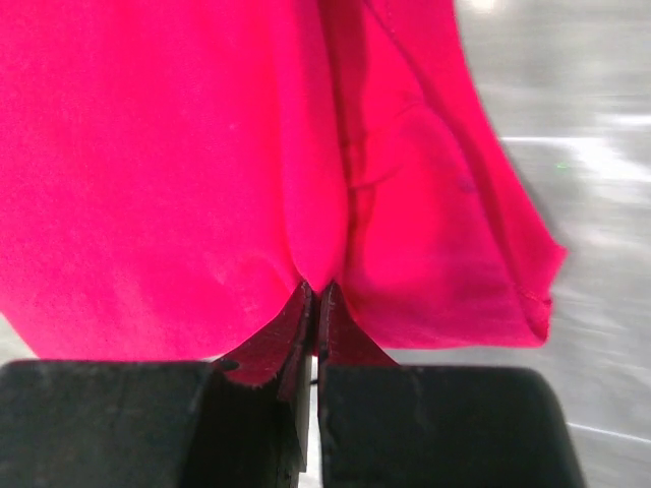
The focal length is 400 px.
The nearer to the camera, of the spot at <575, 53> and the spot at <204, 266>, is the spot at <575, 53>.
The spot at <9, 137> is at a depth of 17.6cm.
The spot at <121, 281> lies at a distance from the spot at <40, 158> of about 6.5cm.
